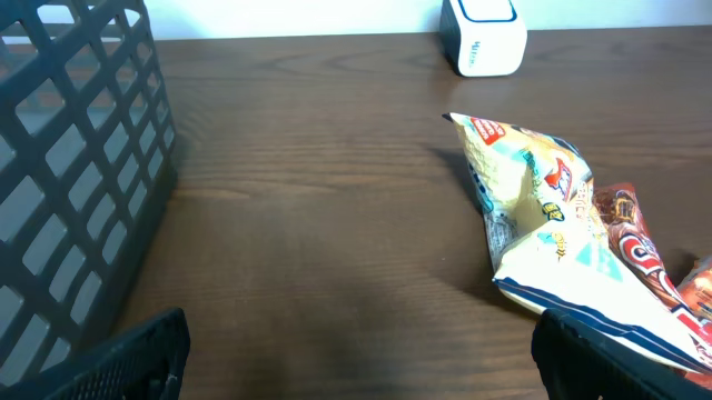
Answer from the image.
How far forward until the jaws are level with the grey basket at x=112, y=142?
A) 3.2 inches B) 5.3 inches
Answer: B
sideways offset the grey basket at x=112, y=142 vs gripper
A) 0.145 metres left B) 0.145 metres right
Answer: A
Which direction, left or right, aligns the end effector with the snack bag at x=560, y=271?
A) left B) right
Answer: B
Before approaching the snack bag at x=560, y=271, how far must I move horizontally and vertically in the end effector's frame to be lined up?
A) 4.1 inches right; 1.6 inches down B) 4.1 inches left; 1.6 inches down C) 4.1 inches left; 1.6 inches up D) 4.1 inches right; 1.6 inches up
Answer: A
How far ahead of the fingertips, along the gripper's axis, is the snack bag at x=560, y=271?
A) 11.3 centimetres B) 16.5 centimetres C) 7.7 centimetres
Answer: C
